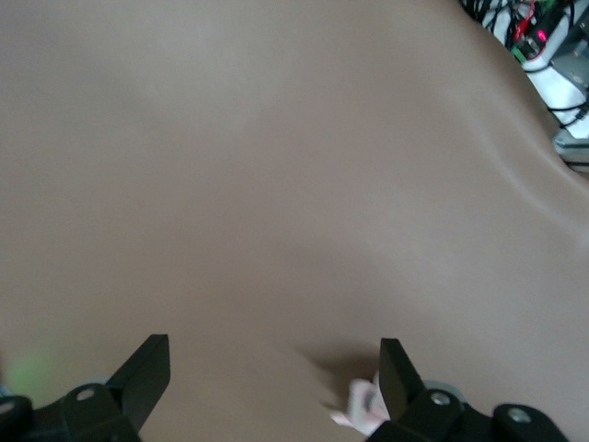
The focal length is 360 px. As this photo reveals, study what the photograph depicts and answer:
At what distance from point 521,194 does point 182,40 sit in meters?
0.590

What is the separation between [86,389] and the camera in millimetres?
105

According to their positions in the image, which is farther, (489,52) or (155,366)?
(489,52)

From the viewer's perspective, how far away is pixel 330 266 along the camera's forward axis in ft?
1.966

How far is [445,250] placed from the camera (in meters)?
0.604

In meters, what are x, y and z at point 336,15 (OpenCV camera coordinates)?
(0.057, -0.308, 0.521)

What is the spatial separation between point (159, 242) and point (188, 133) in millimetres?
179

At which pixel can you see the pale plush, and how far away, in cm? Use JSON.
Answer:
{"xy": [358, 405], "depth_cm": 60.4}

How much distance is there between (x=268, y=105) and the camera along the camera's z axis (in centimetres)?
54.3

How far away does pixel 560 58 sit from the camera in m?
0.497

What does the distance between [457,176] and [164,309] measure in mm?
534

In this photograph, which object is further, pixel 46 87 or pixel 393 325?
pixel 393 325

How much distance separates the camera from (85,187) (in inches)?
21.75

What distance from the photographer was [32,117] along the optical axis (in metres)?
0.529

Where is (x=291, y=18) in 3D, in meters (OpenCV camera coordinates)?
(-0.009, -0.302, 0.519)

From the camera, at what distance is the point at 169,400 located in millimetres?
631

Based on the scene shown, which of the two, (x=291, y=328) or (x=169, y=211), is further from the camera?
(x=291, y=328)

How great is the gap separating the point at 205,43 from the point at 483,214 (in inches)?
20.34
